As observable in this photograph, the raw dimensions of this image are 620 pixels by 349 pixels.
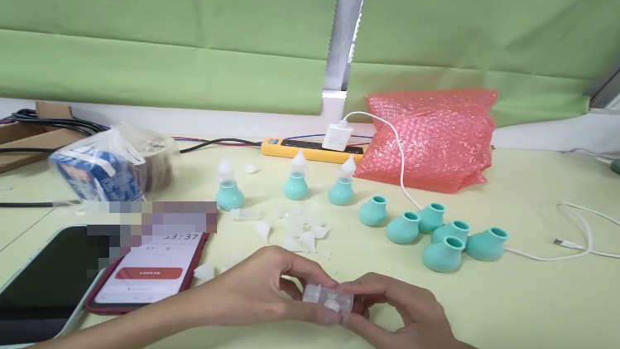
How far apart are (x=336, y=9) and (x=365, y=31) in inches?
3.01

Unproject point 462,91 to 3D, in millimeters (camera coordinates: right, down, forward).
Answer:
(288, -206, 502)

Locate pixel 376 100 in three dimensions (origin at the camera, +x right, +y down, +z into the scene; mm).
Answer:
(131, -193, 522)

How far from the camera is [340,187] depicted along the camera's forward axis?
0.383 metres

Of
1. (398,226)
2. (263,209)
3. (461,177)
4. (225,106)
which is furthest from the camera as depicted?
(225,106)

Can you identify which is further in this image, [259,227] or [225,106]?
[225,106]

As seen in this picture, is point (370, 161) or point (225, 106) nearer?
point (370, 161)

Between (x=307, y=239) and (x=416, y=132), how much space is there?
299mm

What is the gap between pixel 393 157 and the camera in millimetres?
459

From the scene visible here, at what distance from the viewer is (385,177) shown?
46.2 cm

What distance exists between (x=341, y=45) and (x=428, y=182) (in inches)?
15.89

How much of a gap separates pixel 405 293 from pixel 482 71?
547mm

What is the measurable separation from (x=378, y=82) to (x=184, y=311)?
0.552 meters

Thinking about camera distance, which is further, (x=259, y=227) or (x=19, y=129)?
(x=19, y=129)

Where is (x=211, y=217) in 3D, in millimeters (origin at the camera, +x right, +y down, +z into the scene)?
(-134, 77, 355)

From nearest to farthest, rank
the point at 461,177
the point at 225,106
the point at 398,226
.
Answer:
the point at 398,226, the point at 461,177, the point at 225,106

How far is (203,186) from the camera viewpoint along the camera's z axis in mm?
415

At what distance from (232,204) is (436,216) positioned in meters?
0.270

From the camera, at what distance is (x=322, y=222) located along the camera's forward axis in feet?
1.184

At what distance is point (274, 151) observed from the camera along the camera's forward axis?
0.518 meters

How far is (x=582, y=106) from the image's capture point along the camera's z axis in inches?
26.22

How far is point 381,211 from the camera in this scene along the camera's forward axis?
13.89 inches

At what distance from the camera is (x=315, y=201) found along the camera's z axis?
40.6 cm
